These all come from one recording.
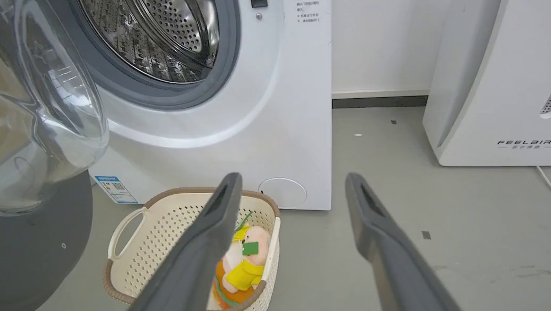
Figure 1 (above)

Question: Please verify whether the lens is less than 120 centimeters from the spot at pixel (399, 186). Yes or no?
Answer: Yes.

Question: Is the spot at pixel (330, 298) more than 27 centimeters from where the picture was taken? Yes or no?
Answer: Yes.

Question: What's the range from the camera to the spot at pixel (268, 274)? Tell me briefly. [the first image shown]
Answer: 40.0 centimeters, roughly.

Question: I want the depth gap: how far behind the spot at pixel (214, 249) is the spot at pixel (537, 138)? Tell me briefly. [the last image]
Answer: 48.8 centimeters behind.

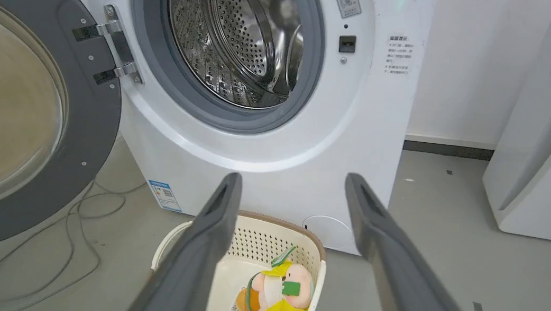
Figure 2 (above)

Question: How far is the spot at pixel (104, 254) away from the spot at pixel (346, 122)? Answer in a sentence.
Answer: It's about 71.5 centimeters.

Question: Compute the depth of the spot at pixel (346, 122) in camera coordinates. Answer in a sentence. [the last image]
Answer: I'd say 41.0 centimeters.

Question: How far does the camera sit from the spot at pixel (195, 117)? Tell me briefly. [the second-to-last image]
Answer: Roughly 52.0 centimeters.

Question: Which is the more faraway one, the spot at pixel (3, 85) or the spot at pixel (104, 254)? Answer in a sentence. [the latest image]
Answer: That's the spot at pixel (104, 254).

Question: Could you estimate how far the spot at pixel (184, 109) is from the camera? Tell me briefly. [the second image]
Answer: About 54.5 centimeters from the camera.

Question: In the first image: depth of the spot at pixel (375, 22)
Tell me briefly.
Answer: Roughly 79.4 centimeters from the viewpoint.

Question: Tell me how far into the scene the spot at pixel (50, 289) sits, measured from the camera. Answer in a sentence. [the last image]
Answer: It's roughly 63.1 centimeters from the lens.

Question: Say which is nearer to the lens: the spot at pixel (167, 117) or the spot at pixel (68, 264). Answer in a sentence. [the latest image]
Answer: That's the spot at pixel (167, 117).

